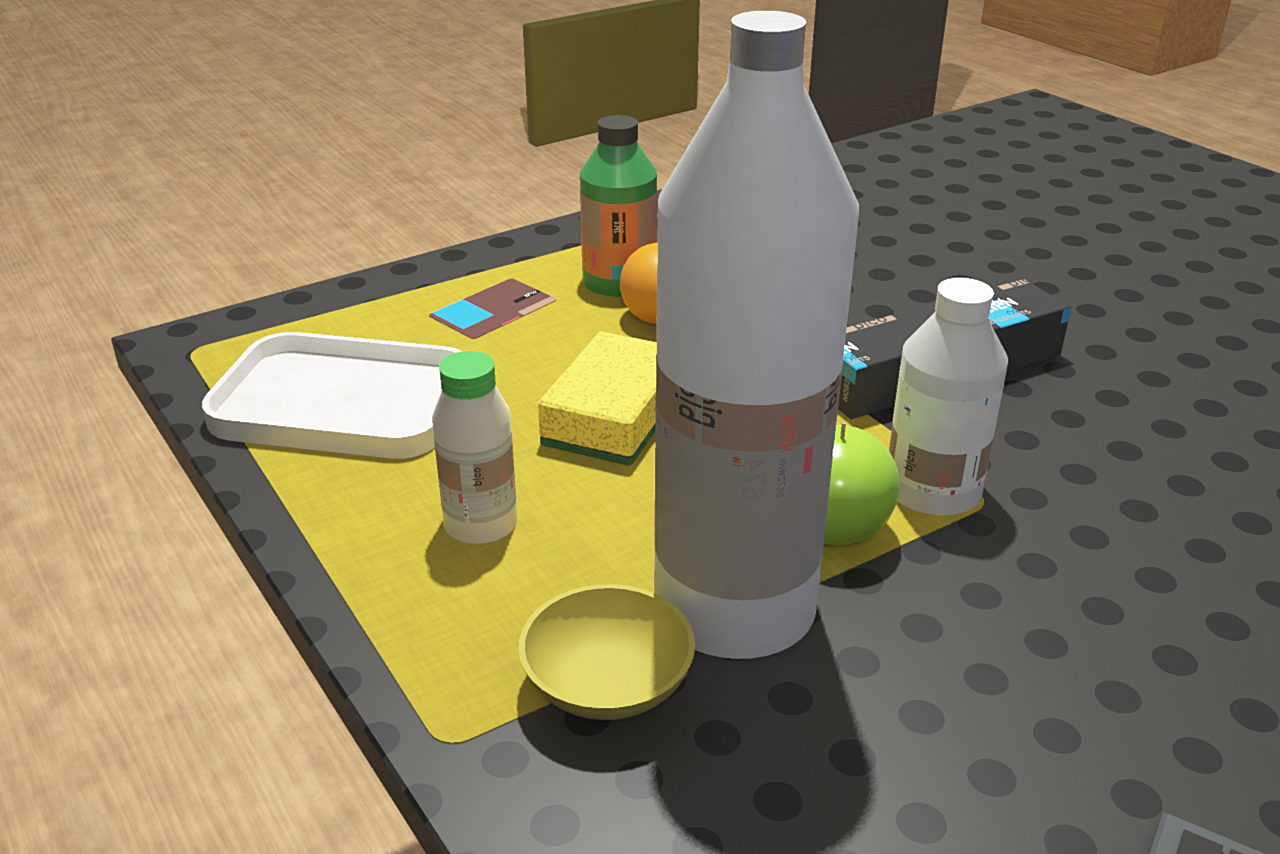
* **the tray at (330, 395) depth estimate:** 837 mm.
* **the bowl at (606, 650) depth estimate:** 631 mm.
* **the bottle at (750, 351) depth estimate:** 531 mm.
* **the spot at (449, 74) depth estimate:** 3502 mm.
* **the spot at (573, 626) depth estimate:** 635 mm.
